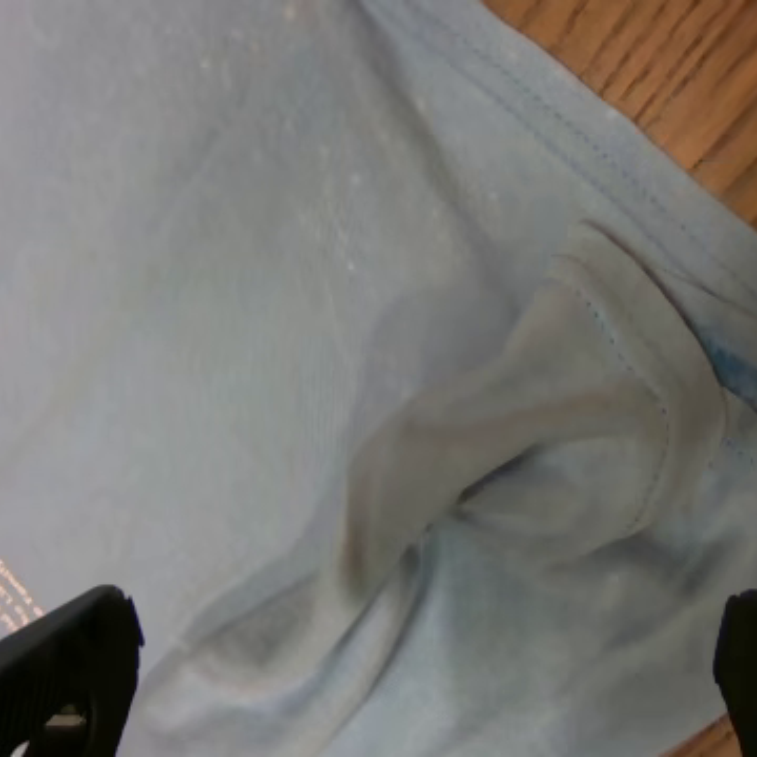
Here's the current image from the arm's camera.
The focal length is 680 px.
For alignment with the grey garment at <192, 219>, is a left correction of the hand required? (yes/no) yes
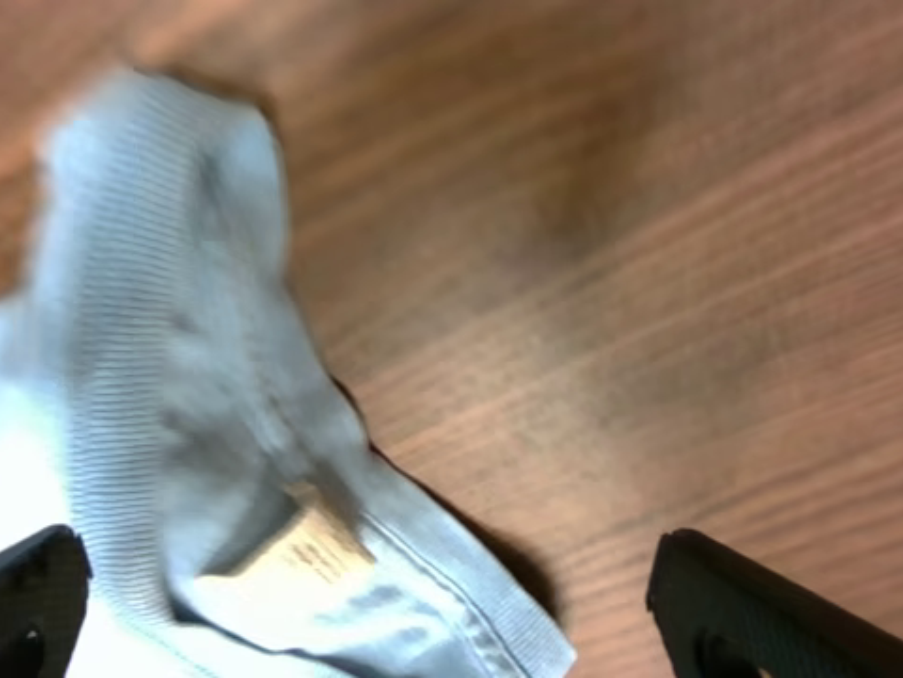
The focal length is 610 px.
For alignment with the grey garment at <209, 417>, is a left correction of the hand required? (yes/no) yes
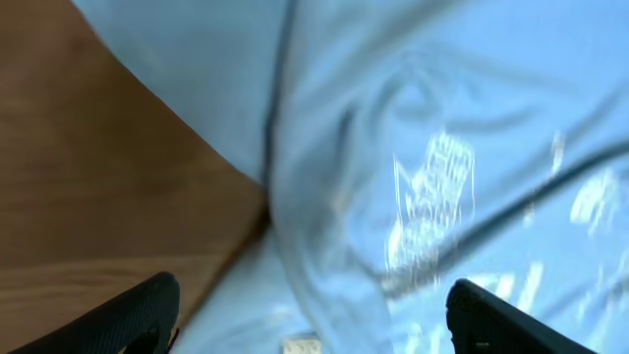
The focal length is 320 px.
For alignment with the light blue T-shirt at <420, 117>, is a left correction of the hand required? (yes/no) no
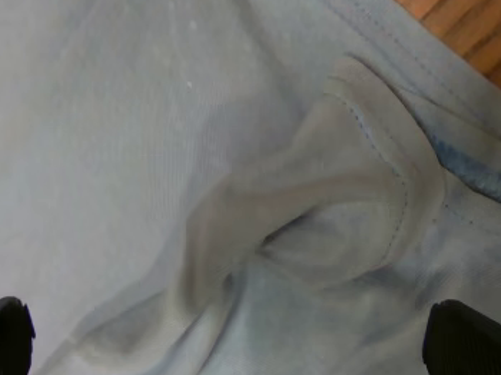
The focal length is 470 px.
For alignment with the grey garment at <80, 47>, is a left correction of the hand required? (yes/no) yes
